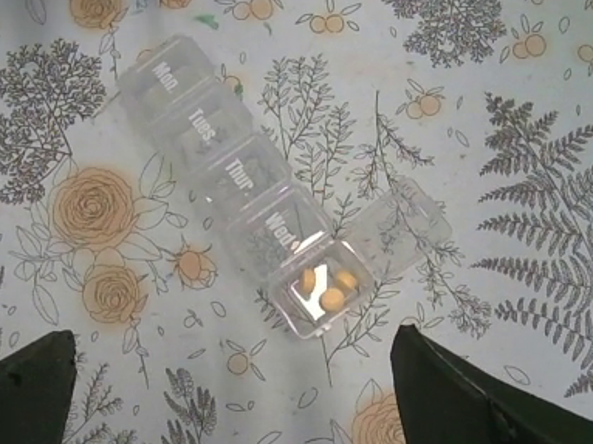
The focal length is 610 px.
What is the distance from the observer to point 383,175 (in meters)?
0.286

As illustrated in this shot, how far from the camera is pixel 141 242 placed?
27.2cm

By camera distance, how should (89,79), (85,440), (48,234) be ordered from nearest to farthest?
1. (85,440)
2. (48,234)
3. (89,79)

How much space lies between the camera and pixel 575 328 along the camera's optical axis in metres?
0.272

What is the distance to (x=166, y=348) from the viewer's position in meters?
0.261

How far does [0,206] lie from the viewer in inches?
10.76

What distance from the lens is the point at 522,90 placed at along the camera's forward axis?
300mm

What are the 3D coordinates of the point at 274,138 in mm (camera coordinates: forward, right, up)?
(288, -11, 39)

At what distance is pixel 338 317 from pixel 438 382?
0.151 m

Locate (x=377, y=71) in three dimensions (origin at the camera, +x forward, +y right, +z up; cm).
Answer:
(29.9, 3.7, 7.1)

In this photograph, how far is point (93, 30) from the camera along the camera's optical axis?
0.978 ft

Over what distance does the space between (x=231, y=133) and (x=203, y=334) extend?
0.289 ft

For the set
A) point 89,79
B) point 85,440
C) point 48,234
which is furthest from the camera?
point 89,79

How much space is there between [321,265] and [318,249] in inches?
0.80

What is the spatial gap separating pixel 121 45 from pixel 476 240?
0.627 feet

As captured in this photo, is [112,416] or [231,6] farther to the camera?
[231,6]

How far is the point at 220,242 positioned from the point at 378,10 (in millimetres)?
138

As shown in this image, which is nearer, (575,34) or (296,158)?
(296,158)

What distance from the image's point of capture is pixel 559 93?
0.985 feet

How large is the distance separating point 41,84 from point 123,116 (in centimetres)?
4.5

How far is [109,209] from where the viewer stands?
0.904ft

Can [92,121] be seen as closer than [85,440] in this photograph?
No

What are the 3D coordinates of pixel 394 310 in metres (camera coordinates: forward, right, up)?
(0.270, 0.042, -0.039)
